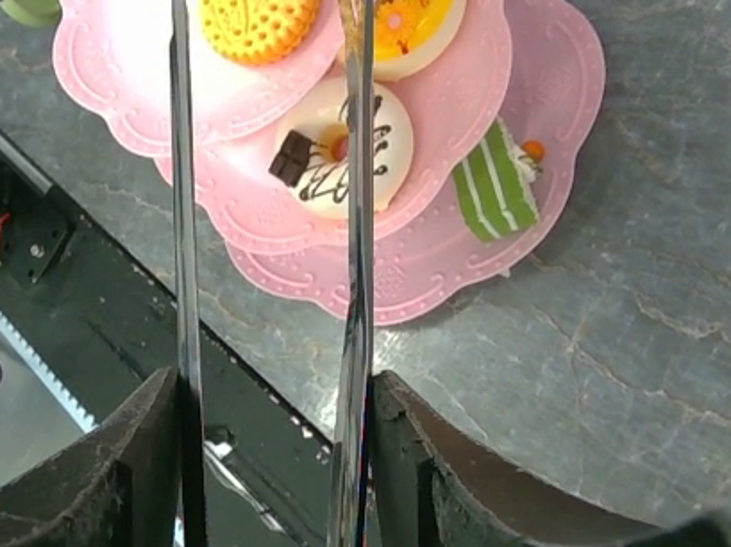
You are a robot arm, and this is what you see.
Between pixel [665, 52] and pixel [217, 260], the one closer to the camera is pixel [665, 52].
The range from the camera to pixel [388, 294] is 43.3 centimetres.
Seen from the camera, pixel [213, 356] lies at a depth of 48.8 centimetres.
